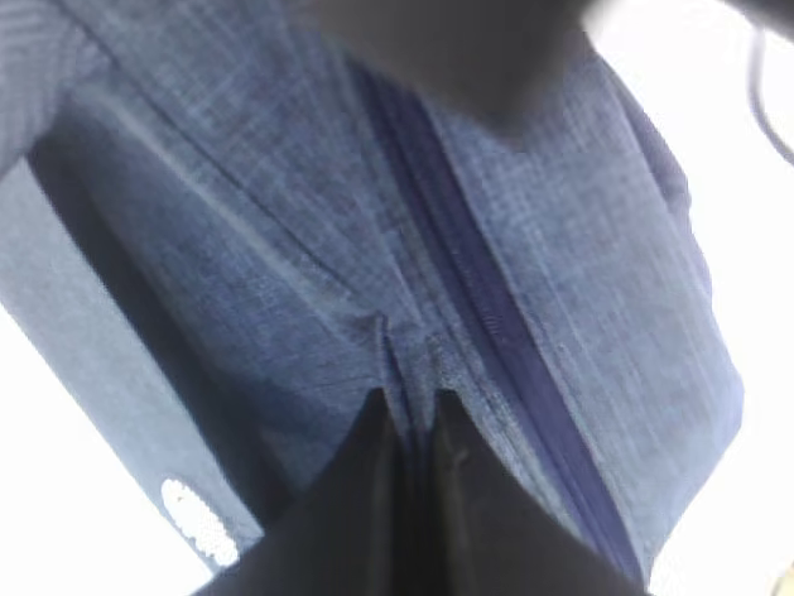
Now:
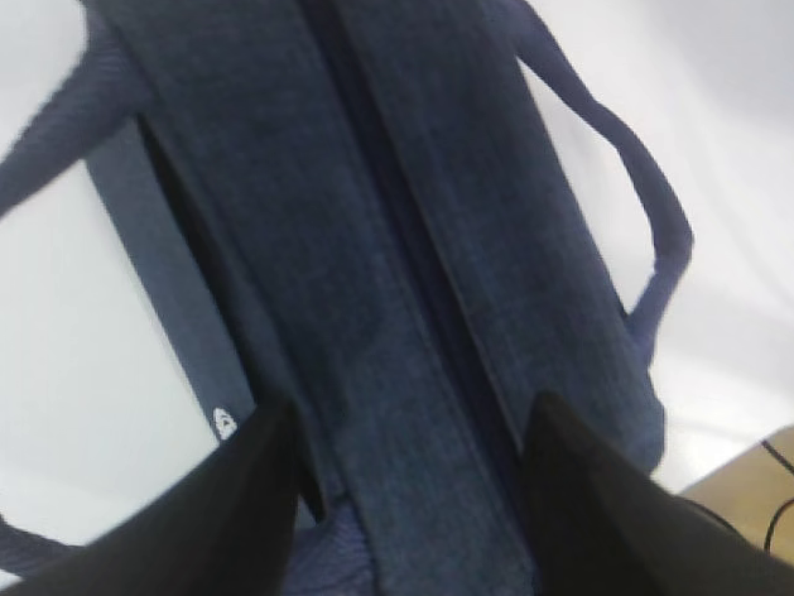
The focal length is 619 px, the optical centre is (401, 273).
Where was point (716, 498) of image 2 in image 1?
out of view
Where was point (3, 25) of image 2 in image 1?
out of view
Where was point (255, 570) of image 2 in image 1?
on the gripper
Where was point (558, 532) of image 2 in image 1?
on the gripper
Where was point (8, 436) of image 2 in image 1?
out of view
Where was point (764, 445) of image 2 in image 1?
out of view
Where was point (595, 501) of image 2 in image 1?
on the gripper
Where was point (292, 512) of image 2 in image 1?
on the gripper
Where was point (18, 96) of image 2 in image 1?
out of view
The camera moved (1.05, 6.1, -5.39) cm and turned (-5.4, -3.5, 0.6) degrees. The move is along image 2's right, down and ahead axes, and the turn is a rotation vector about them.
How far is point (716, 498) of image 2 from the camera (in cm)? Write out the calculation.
Same point in image 1: out of view, so can't triangulate
Depth by eye ≈ 45.1 cm
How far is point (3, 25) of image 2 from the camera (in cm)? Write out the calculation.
Same point in image 1: out of view, so can't triangulate
Depth by eye ≈ 29.6 cm
